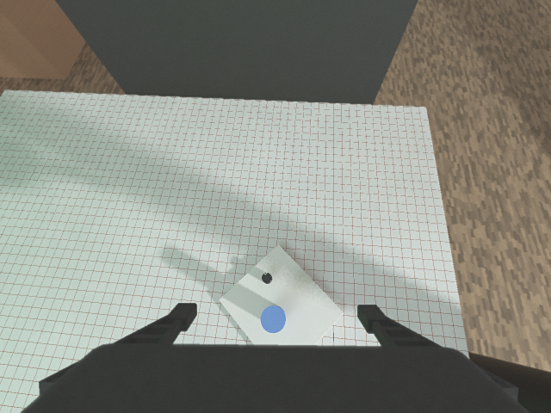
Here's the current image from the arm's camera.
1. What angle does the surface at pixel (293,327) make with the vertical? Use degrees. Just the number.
90
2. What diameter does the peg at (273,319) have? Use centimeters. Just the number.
2.0
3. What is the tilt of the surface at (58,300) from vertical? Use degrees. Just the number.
90
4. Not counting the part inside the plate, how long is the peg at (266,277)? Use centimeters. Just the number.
1.3
